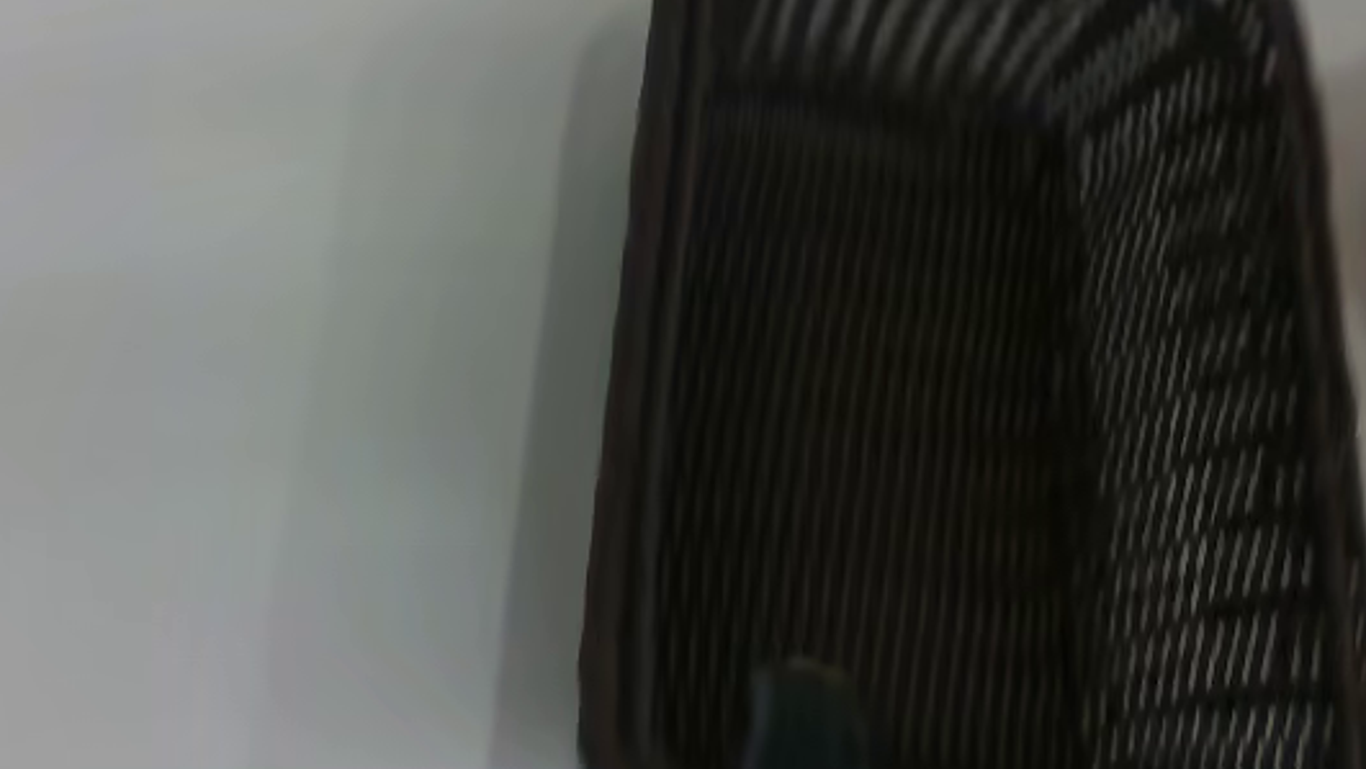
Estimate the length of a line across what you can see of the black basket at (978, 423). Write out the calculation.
Physical span ≈ 19.9 cm
Edge pixels: (615, 328), (1354, 410)
Span in the image = √((1354 − 615)² + (410 − 328)²) = 744 px
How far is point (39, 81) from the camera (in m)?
0.494
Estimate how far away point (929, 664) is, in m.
0.454
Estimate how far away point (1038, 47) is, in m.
0.520
